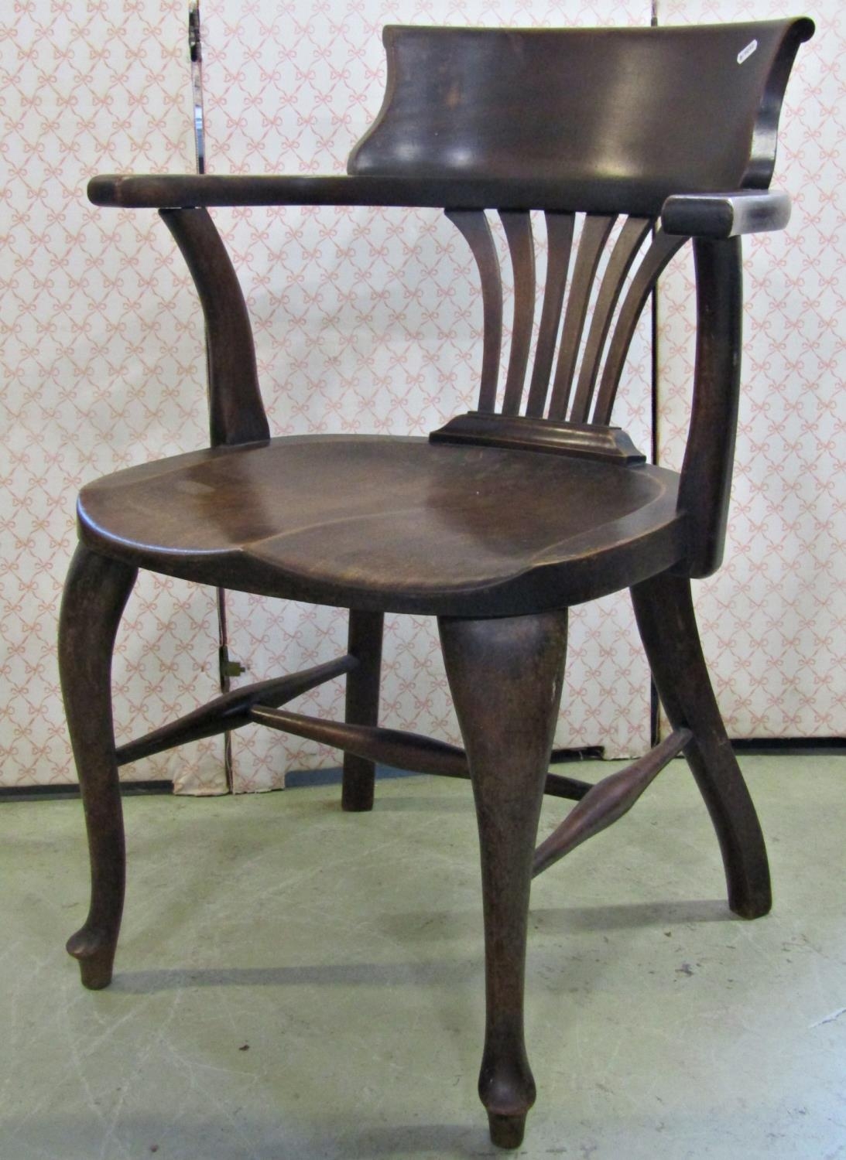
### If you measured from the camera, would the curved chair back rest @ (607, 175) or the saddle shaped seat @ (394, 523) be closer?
The saddle shaped seat.

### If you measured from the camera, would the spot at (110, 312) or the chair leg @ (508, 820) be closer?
The chair leg @ (508, 820).

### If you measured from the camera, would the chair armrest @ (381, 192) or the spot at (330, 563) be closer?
The spot at (330, 563).

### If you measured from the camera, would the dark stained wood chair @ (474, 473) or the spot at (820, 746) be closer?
The dark stained wood chair @ (474, 473).

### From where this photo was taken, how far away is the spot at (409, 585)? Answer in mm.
Approx. 1241 mm.

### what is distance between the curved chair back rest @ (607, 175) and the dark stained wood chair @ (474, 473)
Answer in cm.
Approx. 28.6 cm.

